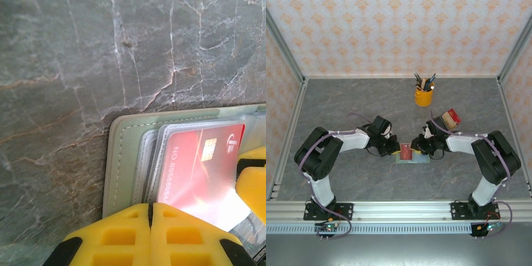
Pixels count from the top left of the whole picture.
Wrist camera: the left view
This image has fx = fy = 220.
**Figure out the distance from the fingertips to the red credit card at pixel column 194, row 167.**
My estimate: 29 mm.

